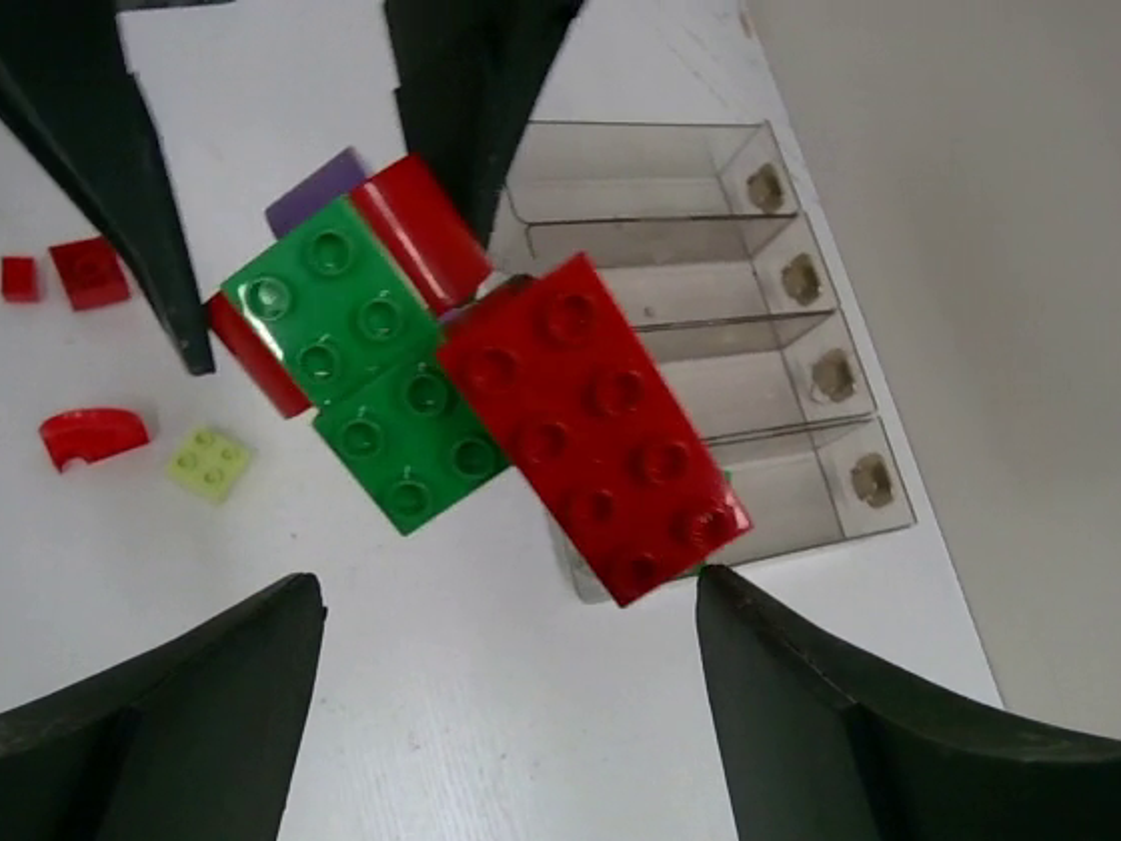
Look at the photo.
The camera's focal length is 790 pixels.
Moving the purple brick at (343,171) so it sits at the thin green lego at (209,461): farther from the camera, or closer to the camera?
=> Farther.
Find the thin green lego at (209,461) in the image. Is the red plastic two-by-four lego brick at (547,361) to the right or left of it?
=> Right.
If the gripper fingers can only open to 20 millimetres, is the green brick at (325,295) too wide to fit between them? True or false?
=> True.
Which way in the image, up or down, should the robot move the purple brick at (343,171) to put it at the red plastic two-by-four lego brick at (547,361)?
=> Down.
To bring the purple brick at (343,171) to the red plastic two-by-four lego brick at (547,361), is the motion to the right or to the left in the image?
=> Right.
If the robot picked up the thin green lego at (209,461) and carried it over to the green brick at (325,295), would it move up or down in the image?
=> Up.
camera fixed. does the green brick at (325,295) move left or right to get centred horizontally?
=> Right.
